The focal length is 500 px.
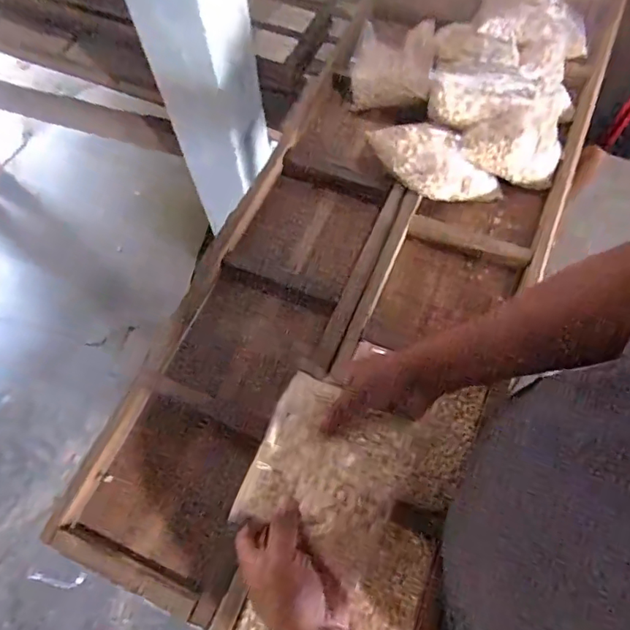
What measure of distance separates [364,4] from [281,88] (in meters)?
0.421

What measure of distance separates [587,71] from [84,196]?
5.248 ft

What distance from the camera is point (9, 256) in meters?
1.806

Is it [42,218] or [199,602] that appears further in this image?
[42,218]

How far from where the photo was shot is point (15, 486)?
1418 millimetres

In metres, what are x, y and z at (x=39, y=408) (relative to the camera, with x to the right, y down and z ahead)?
(-0.859, 0.291, 1.553)

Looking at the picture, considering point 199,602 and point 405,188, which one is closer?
point 199,602

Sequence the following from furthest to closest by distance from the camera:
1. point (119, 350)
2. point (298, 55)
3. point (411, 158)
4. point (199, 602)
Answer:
point (119, 350)
point (298, 55)
point (411, 158)
point (199, 602)

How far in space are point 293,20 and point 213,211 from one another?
1.485ft

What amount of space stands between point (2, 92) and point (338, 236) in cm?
109.8

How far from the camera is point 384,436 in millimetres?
523

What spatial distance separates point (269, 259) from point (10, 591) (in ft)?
4.190

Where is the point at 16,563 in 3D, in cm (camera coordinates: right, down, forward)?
(-81.8, 68.2, 136.4)

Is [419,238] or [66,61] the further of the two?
[66,61]

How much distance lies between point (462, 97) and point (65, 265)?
59.73 inches

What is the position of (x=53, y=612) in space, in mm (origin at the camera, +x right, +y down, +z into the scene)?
(-698, 794, 1330)

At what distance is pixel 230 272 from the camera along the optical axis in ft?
2.363

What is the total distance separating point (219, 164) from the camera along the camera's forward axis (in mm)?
1081

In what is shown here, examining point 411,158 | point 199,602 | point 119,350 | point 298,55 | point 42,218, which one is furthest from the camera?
point 42,218

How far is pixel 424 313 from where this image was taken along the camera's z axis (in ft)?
2.308

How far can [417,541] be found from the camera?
560 mm

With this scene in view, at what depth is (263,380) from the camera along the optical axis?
0.691 meters

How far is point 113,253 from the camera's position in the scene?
1.781 meters
